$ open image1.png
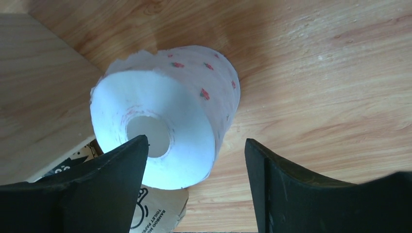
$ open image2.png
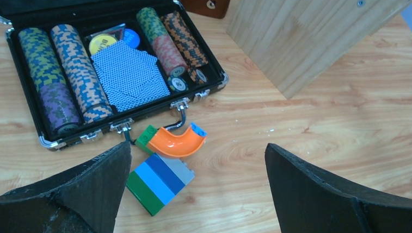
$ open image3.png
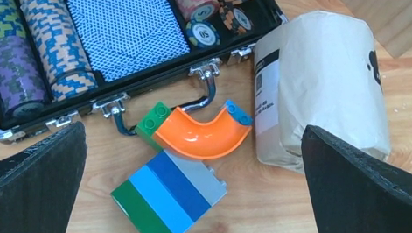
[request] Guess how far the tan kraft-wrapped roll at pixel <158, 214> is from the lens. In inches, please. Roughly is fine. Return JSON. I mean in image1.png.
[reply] {"result_in": 11}
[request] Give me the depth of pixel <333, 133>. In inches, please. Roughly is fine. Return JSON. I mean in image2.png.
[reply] {"result_in": 19}
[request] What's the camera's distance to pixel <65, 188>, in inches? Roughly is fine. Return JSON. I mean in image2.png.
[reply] {"result_in": 3}
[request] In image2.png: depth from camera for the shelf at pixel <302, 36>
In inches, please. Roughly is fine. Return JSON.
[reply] {"result_in": 15}
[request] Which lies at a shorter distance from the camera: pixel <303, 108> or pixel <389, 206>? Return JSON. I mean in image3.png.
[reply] {"result": "pixel <389, 206>"}
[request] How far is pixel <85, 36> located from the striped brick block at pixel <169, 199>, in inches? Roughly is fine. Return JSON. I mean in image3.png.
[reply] {"result_in": 7}
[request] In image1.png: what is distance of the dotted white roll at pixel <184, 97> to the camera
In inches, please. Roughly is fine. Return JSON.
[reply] {"result_in": 5}
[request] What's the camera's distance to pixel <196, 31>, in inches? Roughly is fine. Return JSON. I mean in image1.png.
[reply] {"result_in": 9}
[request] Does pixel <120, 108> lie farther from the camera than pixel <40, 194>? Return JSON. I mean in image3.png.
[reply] {"result": true}
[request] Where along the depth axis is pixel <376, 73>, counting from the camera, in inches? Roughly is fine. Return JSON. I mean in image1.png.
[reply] {"result_in": 8}
